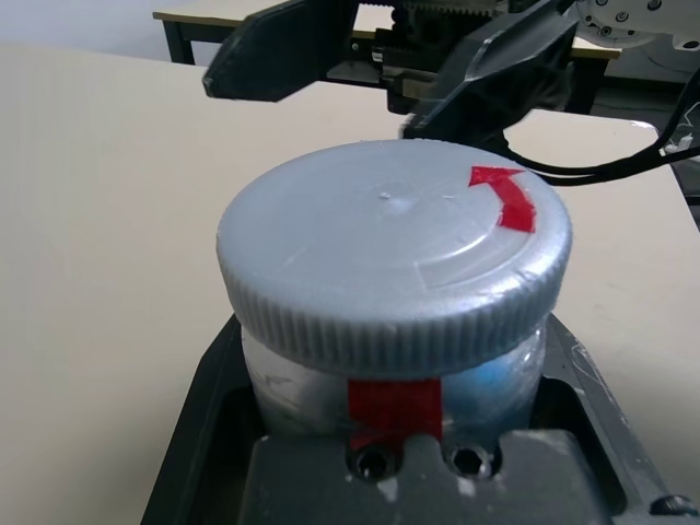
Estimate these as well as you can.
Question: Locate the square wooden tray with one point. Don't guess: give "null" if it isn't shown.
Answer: null

Question: Find the ribbed grey cap and give the pixel. Don't guess: give "null" if it isn't shown.
Answer: (393, 264)

